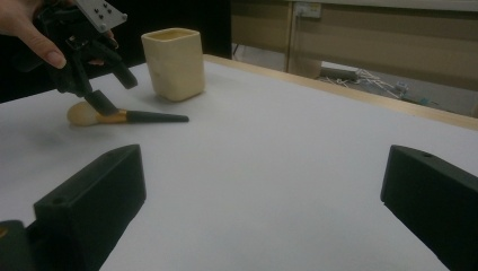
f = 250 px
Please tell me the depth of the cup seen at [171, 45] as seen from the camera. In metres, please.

Approximately 0.381 metres.

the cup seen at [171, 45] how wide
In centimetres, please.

Approximately 9.3 centimetres.

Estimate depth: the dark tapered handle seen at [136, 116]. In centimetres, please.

Approximately 37.5 centimetres.

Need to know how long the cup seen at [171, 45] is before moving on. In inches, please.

Approximately 5.3 inches.

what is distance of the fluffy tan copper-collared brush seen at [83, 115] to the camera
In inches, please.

Approximately 14.3 inches.

